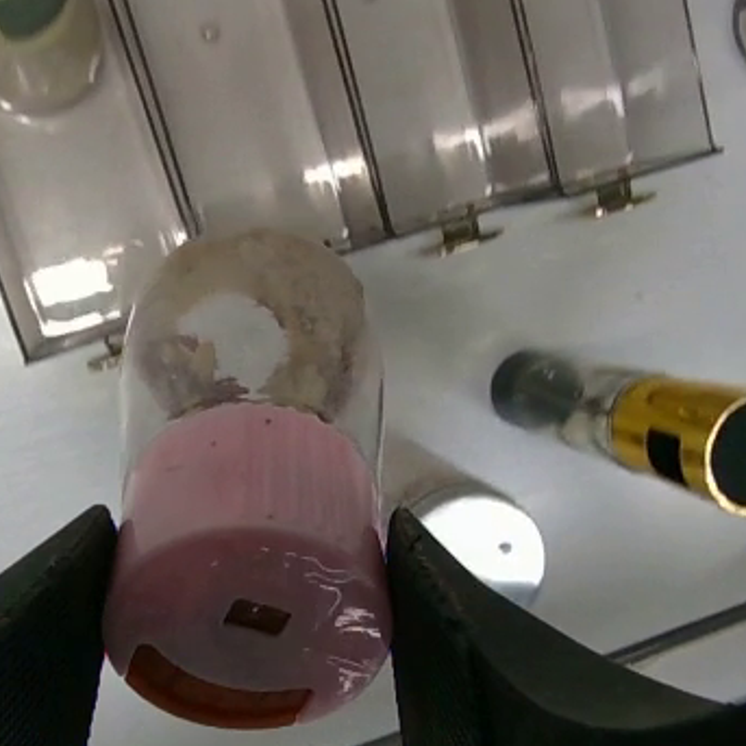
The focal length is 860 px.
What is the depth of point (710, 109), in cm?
44.4
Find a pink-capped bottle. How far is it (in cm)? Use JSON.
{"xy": [246, 614], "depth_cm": 12.9}
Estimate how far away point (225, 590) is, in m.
0.13
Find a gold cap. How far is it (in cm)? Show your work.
Location: (720, 440)
Opposite edges: (698, 492), (712, 384)
Apparent size = √((712 - 698)² + (492 - 384)²) = 109 px
True size ≈ 3.9 cm
Distance from the camera = focal length · true size / apparent size = 860 · 3.9 / 109 = 30.8 cm
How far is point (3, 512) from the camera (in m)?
0.41
